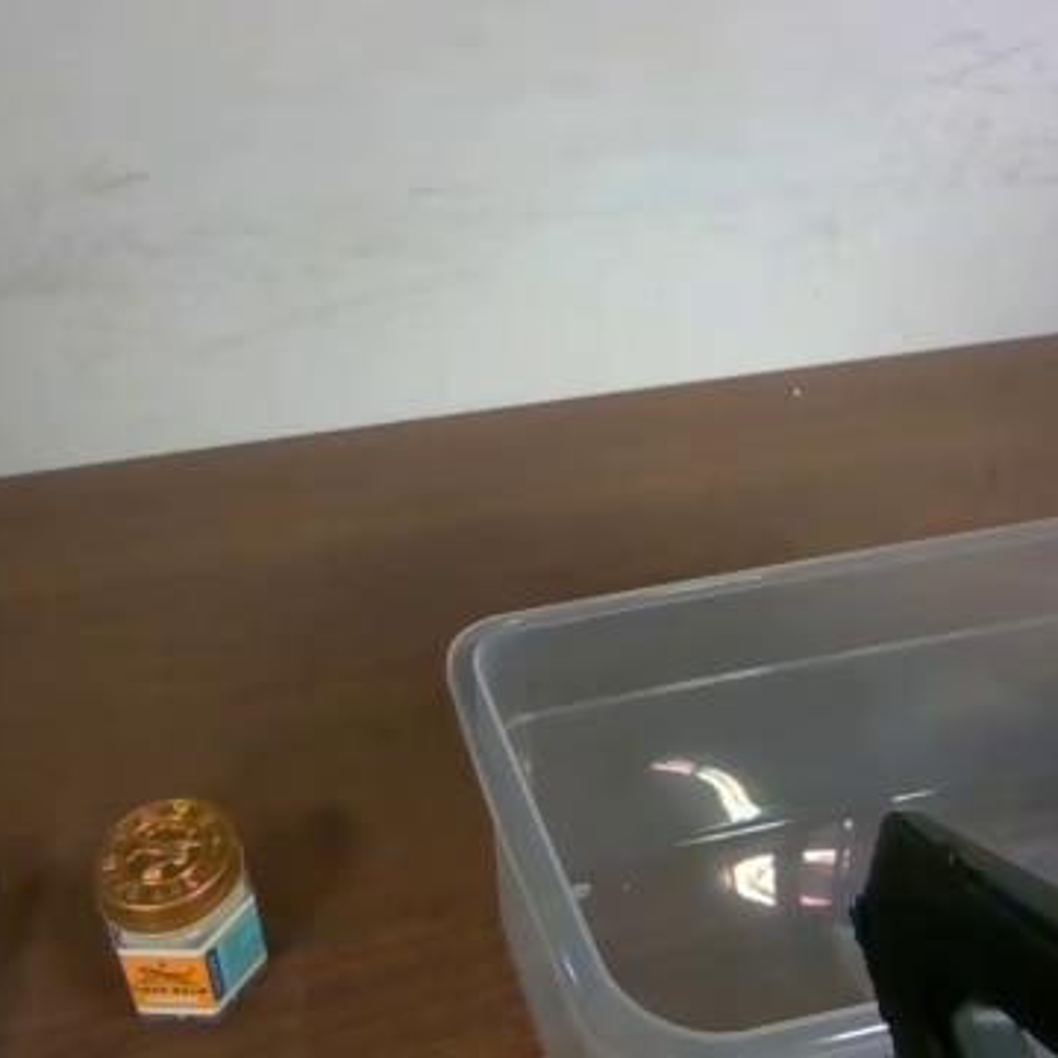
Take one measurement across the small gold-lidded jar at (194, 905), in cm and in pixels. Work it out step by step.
True size ≈ 3.7 cm
Edges: (110, 927), (250, 892)
Size in the image = √((250 - 110)² + (927 - 892)²) = 144 px
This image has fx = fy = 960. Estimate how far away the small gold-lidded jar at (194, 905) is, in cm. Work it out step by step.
Depth = focal length × true size / size in the image = 960 × 3.7 / 144 = 24.7 cm
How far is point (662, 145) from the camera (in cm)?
58.5
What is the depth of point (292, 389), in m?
0.61
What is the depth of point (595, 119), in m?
0.57
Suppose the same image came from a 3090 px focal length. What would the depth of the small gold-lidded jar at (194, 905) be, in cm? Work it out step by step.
Depth = focal length × true size / size in the image = 3090 × 3.7 / 144 = 79.4 cm
